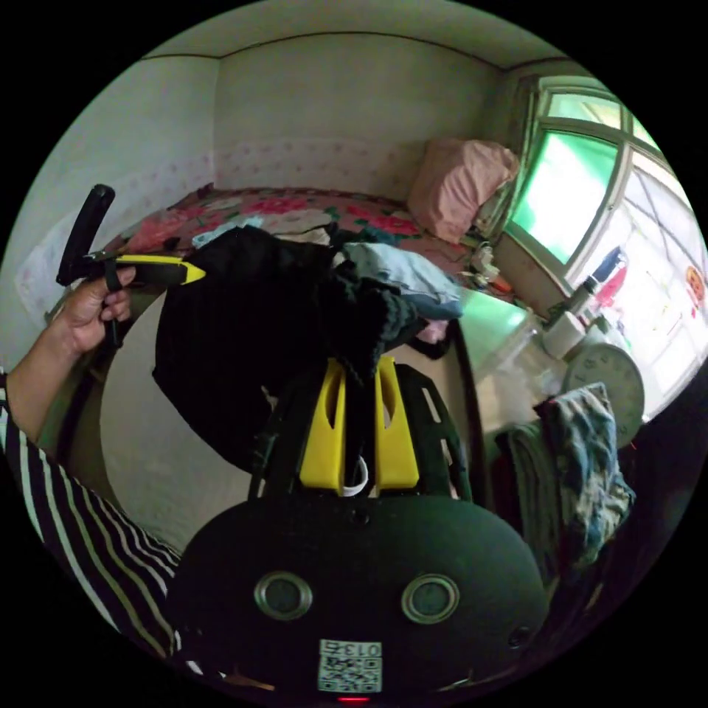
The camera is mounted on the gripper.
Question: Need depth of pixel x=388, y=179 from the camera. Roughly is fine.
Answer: Looking through the camera, pixel x=388, y=179 is about 1.72 m away.

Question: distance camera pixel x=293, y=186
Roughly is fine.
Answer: Pixel x=293, y=186 lies at roughly 1.76 m from the camera.

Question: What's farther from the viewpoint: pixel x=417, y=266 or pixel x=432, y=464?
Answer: Between pixel x=417, y=266 and pixel x=432, y=464, the one lying at greater depth is pixel x=417, y=266.

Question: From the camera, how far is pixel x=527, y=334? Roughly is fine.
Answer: Pixel x=527, y=334 sits 0.67 m from the camera.

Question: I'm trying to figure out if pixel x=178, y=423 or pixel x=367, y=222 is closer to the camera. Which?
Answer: Of pixel x=178, y=423 and pixel x=367, y=222, the one in front from the camera's view is pixel x=178, y=423.

